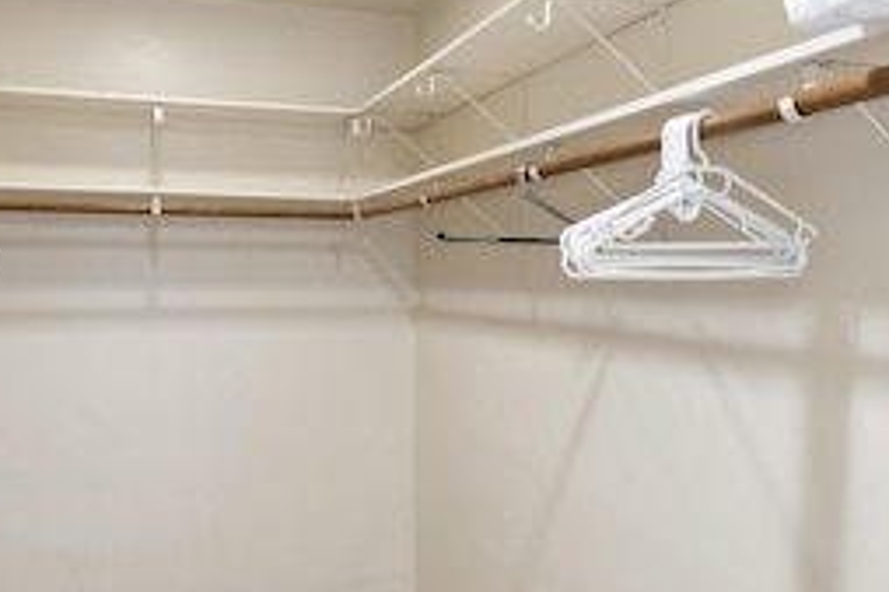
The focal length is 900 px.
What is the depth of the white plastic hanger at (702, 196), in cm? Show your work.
Opposite edges: (559, 233), (816, 232)
Actual size: about 39.2 cm
Size in pixels = sqrt((816 - 559)^2 + (233 - 232)^2) = 257 px
Depth = focal length * actual size / size in pixels = 900 * 39.2 / 257 = 137.3 cm
